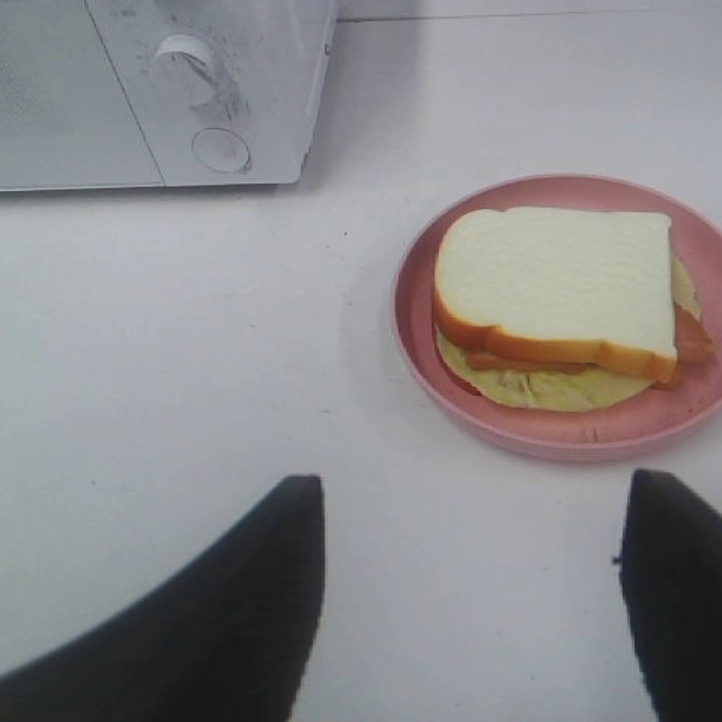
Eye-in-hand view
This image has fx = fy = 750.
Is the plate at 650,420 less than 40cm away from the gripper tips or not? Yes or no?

yes

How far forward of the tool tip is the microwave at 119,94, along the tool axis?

39.0cm

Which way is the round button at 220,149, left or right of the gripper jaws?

left

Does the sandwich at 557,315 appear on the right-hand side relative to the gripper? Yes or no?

yes

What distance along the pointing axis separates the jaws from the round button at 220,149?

41.1cm

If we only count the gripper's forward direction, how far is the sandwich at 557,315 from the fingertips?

26.9cm

